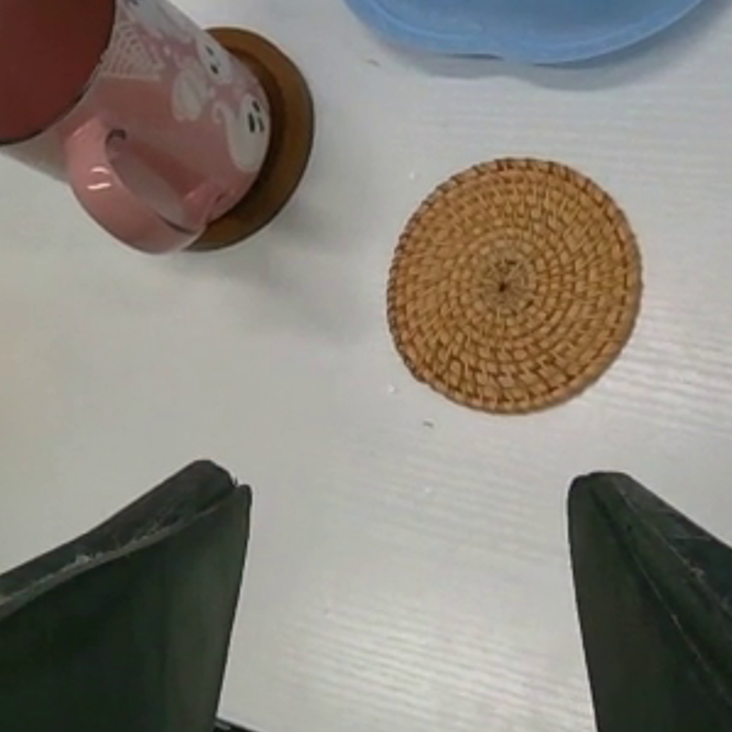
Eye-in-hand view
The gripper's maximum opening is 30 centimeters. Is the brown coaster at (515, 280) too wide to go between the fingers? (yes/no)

no

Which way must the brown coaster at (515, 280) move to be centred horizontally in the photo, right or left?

left

